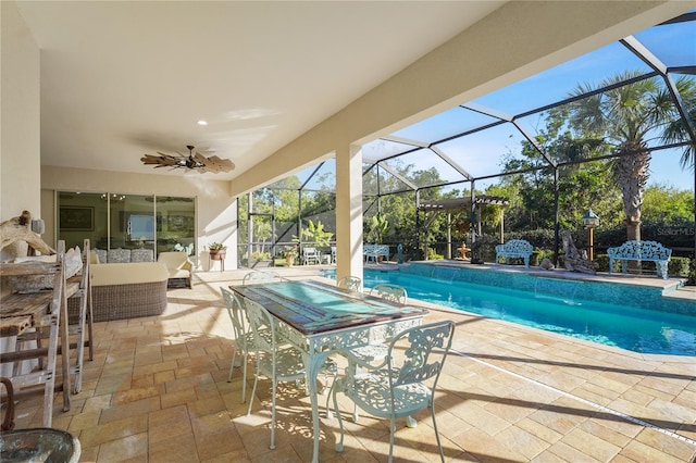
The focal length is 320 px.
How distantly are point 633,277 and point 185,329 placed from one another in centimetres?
865

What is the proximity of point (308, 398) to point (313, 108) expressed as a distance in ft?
11.8

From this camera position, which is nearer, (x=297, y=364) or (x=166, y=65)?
(x=297, y=364)

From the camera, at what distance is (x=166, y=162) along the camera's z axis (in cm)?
589

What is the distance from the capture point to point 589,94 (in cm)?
516

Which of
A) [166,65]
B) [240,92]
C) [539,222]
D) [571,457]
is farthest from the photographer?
[539,222]

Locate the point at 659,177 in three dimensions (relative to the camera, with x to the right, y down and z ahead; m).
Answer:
(8.05, -1.39, 8.29)

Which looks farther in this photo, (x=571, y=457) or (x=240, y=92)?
(x=240, y=92)

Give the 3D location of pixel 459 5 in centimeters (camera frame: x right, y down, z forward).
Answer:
(85, -172, 245)

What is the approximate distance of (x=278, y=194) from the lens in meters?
11.9

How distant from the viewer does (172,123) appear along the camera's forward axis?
5102mm

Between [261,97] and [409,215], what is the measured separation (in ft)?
29.4

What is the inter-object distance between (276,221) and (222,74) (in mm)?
8605

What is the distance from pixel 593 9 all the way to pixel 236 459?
3.51 m

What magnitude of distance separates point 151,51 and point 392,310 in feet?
10.7

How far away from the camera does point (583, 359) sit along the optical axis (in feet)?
10.3

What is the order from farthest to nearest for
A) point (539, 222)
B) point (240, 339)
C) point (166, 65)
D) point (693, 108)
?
point (539, 222), point (693, 108), point (166, 65), point (240, 339)

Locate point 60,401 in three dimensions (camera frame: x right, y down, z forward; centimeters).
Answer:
(-224, 133, 250)

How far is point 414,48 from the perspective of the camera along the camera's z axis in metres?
3.03

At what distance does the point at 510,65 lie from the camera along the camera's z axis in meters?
2.45

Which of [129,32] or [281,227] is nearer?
[129,32]

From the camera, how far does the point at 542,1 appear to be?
2250mm

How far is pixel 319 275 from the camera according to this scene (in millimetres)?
9352
